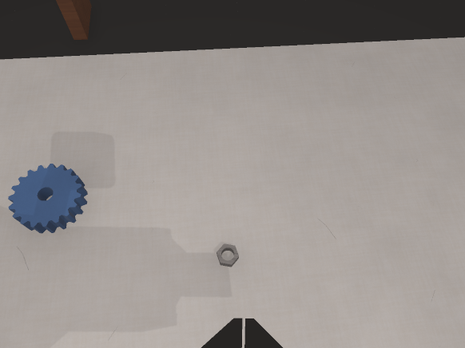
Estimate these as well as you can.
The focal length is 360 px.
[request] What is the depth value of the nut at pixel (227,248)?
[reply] Approximately 23.6 centimetres
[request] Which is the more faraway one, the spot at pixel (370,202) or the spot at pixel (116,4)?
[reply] The spot at pixel (116,4)
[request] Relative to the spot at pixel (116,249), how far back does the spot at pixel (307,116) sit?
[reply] Approximately 5.6 centimetres
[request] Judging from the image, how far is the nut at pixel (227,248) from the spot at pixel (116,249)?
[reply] Approximately 7.4 centimetres
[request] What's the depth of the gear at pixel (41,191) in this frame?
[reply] Approximately 24.5 centimetres
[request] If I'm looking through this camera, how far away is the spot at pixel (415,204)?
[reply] Approximately 26.0 centimetres
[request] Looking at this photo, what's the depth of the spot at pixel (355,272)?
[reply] Approximately 23.5 centimetres
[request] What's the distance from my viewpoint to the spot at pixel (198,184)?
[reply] Approximately 26.3 centimetres
